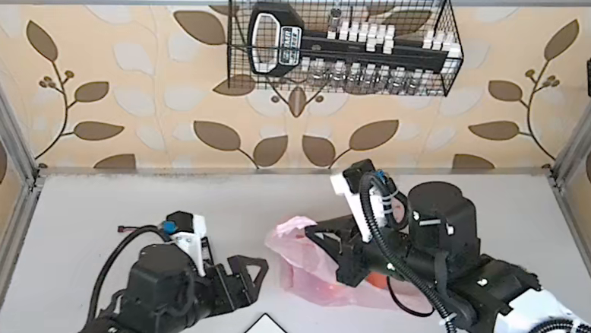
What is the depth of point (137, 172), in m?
1.25
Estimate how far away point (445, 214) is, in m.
0.57
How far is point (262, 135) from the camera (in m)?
1.20
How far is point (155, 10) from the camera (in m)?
0.98
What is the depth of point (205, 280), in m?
0.73
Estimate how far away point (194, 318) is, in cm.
70.3
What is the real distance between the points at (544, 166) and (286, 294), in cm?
69.1
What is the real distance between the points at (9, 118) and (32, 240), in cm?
25.7
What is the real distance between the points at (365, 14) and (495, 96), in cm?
33.9
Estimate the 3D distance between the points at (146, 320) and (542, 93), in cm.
91.0
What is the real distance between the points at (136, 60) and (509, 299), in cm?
79.4
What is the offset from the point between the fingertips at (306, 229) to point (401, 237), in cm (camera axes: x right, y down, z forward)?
10.5, 1.0, -9.6
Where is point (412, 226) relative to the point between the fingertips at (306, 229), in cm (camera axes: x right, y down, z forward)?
10.3, -0.3, -15.4
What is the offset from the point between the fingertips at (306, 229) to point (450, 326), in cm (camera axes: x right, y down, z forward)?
13.2, 10.0, -18.5
